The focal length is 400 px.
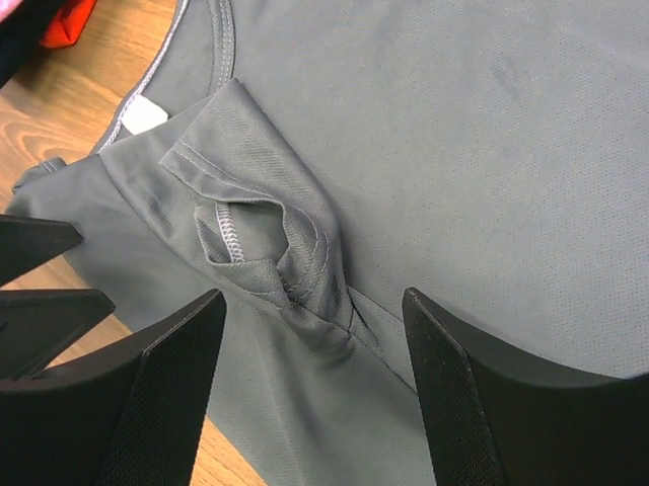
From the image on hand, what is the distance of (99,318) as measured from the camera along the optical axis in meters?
0.159

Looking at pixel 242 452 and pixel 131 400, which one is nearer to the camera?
pixel 131 400

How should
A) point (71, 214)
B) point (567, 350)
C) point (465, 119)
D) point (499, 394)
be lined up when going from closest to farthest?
1. point (499, 394)
2. point (567, 350)
3. point (465, 119)
4. point (71, 214)

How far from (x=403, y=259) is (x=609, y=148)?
9.7 centimetres

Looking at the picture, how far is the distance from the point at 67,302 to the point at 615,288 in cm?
21.2

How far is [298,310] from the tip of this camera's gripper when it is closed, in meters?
0.035

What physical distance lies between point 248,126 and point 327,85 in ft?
0.156

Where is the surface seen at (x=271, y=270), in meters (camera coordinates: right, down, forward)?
(-0.024, 0.011, 0.170)

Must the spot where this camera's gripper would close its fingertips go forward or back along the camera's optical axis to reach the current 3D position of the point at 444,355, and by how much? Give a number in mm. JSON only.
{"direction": "back", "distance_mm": 53}

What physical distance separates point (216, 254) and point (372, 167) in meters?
0.087

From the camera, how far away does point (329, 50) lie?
21.1 centimetres

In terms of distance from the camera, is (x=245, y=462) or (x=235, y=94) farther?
(x=235, y=94)

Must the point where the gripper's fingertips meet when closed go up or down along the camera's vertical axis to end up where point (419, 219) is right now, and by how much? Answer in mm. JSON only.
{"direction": "up", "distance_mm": 32}

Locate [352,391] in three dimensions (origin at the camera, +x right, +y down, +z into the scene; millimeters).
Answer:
(12, 67, 182)

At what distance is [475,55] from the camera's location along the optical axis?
0.185 m

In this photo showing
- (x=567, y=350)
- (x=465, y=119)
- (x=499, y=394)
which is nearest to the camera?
(x=499, y=394)

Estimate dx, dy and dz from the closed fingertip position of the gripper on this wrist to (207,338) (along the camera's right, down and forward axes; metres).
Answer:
(-0.032, 0.010, -0.022)

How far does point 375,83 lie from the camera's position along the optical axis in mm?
200

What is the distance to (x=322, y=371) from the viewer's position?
18.8cm

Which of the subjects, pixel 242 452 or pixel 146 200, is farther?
pixel 146 200

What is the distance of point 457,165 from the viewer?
18.2cm

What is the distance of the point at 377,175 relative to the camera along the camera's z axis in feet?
0.635

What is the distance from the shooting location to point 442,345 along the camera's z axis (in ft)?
0.322

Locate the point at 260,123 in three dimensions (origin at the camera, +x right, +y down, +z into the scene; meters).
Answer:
(-0.037, -0.066, 0.216)

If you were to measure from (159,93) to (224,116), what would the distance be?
0.056 m

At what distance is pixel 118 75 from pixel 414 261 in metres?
0.228

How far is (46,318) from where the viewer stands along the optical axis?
0.145 meters
